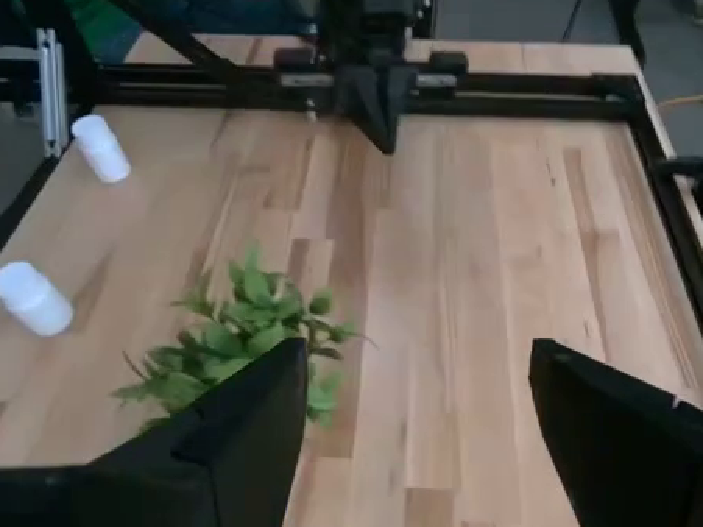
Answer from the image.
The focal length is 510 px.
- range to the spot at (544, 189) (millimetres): 571
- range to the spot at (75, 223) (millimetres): 585
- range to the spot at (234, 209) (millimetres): 582
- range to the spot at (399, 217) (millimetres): 559
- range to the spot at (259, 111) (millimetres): 688
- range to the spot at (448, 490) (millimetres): 384
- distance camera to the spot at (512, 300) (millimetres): 485
